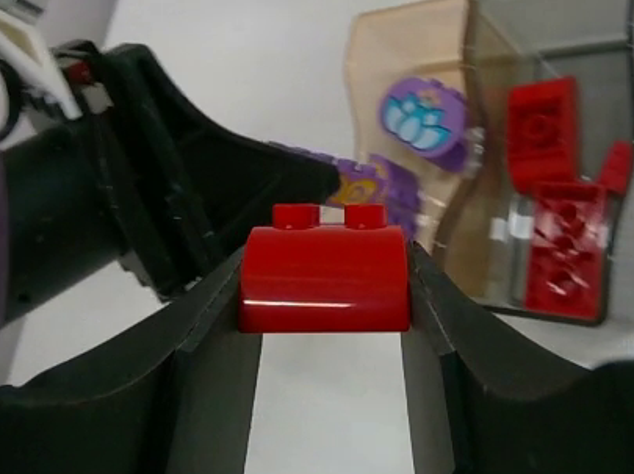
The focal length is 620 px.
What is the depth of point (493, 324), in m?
0.09
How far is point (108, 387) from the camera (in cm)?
6.9
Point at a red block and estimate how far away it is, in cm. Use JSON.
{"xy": [572, 230], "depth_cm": 29.1}
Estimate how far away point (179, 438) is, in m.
0.08
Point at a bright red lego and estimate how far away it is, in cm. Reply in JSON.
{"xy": [313, 277], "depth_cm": 11.8}
